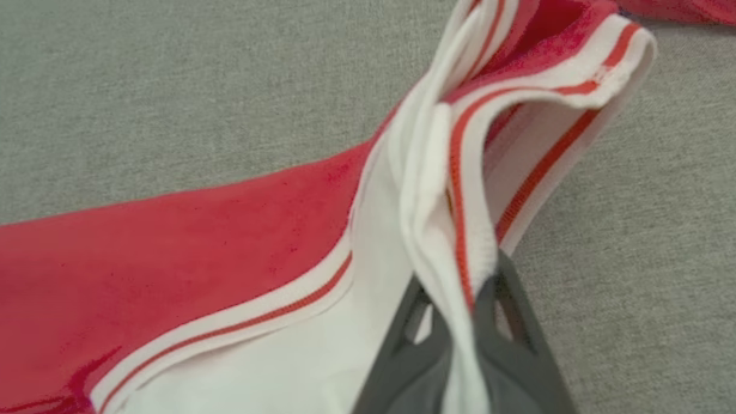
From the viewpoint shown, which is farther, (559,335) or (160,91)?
(160,91)

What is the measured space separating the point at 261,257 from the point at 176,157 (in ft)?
0.209

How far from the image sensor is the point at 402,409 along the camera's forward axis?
0.070 meters

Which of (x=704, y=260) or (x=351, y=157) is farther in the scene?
(x=351, y=157)

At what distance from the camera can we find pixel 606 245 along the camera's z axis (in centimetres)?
16.6

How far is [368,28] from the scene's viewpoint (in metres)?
0.246

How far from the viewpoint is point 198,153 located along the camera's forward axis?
8.87 inches

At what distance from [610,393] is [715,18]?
0.456 feet

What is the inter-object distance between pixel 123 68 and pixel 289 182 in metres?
0.113

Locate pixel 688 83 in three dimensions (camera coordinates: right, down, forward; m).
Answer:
(0.110, -0.043, 0.192)

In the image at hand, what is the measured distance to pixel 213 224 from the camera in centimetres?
20.0

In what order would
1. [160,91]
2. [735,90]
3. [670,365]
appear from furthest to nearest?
[160,91] > [735,90] > [670,365]

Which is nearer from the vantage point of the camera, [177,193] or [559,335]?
[559,335]

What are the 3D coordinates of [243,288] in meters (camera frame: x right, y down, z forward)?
(-0.037, 0.025, 0.181)

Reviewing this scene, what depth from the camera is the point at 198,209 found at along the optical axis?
0.671 ft

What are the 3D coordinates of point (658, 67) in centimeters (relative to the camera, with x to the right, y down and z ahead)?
(10.3, -5.0, 20.0)

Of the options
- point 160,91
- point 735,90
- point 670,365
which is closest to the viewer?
point 670,365

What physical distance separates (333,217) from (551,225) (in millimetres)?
68

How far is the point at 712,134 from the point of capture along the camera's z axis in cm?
17.9

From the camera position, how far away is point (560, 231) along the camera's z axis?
17.2 cm

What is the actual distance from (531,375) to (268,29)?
222mm

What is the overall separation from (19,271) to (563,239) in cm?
17.3

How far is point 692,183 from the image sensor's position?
0.171 m
